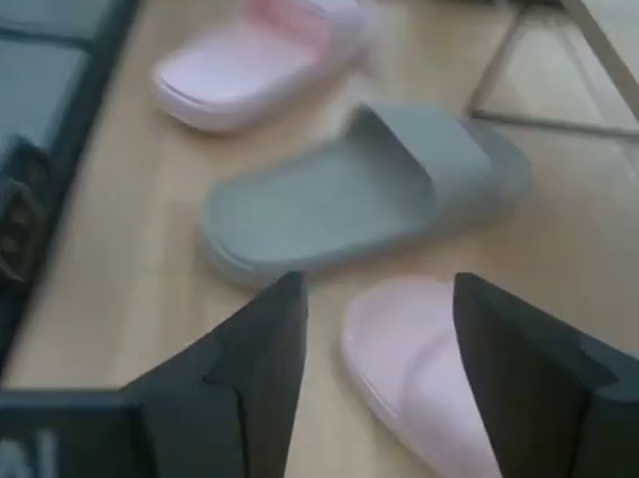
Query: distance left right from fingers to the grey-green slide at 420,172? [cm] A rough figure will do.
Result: right by 4
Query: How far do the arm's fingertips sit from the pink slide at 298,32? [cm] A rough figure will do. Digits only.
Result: 35
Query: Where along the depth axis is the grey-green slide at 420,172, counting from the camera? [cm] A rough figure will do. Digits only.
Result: 31
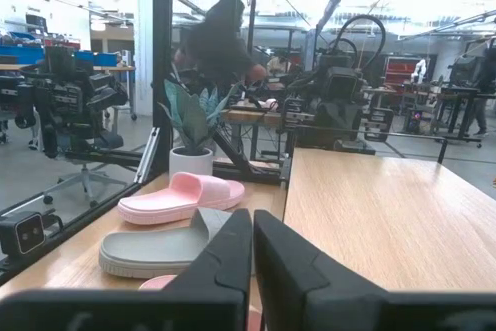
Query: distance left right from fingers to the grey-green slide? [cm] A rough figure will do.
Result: left by 11
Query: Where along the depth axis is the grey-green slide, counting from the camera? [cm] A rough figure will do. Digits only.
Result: 42
